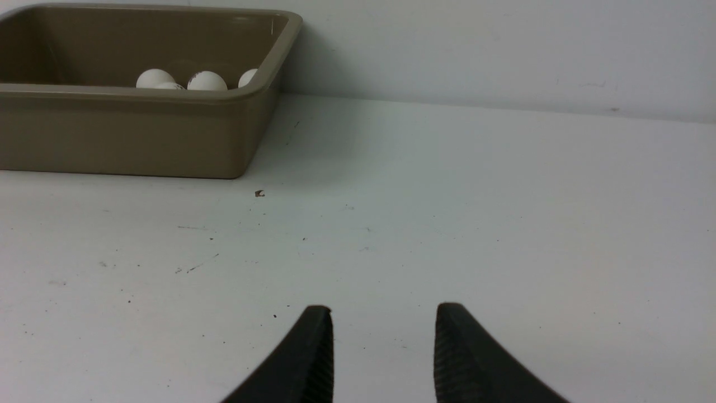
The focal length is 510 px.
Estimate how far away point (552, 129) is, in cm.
52.2
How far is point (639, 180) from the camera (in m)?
0.443
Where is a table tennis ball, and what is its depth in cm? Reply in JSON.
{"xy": [155, 76], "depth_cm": 50.2}
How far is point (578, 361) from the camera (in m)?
0.287
